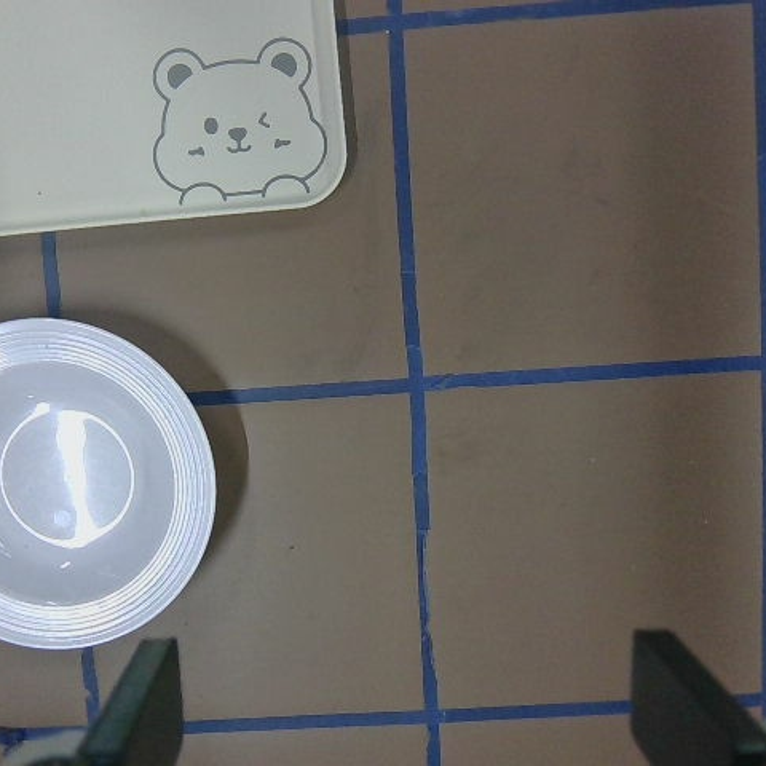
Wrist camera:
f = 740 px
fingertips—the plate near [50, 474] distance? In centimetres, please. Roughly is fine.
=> 42 cm
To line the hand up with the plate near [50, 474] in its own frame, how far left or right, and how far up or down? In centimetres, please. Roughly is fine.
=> 22 cm left and 5 cm down
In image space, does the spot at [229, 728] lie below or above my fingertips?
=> below
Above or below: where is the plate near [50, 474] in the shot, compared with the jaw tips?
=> above
